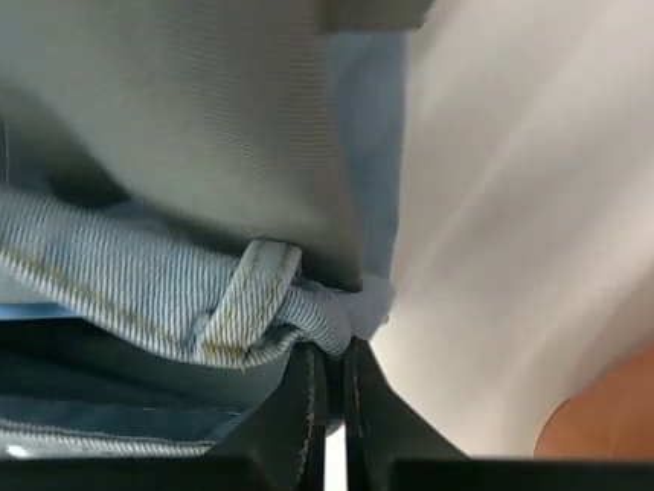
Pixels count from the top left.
(1) depth from camera for the spot at pixel (310,366)
Solution: around 0.118 m
(2) Depth reading at the spot at pixel (273,340)?
Solution: around 0.132 m
(3) how far is the spot at pixel (529,2) from the denim skirt located at (81,275) in real life
Solution: around 0.283 m
